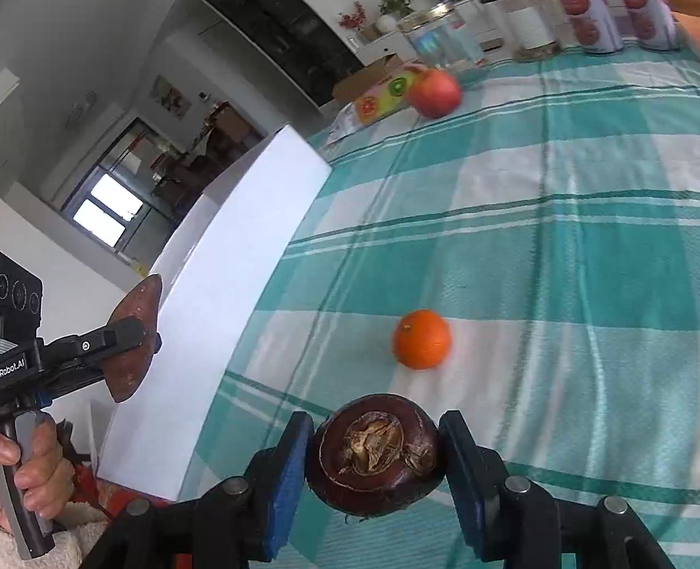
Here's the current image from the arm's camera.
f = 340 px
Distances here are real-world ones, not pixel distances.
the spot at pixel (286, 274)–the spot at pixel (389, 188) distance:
15 cm
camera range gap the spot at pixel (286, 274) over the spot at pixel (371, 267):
10 cm
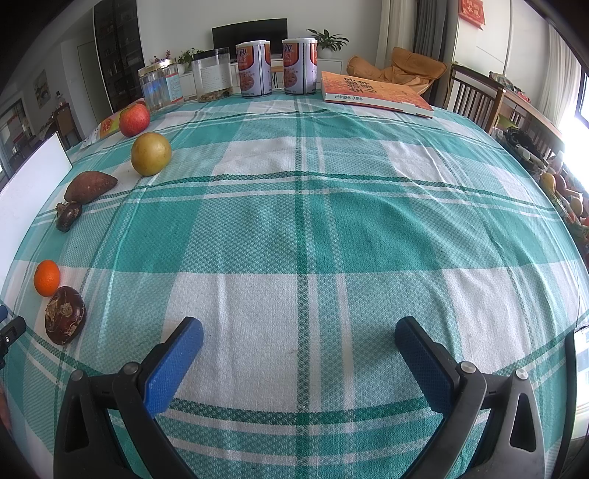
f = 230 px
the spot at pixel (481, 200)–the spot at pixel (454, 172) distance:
5 cm
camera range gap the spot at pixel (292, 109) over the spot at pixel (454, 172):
10 cm
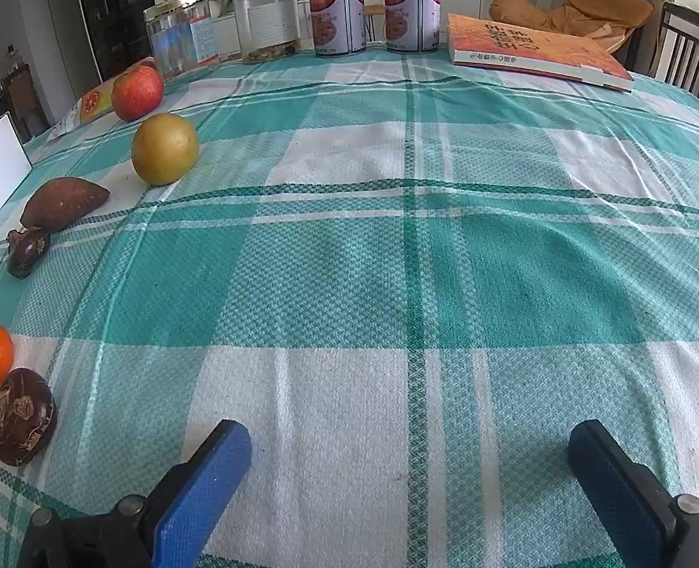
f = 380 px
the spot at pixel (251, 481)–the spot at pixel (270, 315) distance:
6 cm
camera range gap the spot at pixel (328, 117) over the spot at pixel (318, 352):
13 cm
